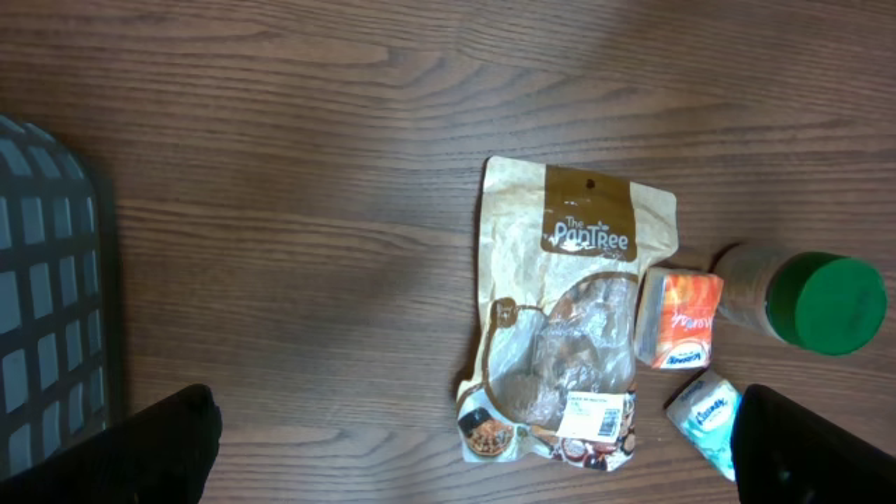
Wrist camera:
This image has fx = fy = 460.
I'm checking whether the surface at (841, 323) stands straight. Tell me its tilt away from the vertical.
89 degrees
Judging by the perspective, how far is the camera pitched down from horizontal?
80 degrees
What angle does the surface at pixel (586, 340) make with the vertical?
87 degrees
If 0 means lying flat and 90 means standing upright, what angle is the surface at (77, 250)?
79 degrees
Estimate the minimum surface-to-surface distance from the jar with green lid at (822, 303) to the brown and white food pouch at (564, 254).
0.040 m
